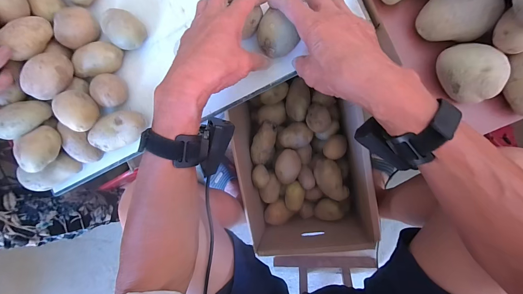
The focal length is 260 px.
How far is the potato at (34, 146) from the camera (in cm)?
38.7
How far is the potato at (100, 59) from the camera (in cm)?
40.0
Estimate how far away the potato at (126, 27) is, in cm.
38.6
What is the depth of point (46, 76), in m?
0.348
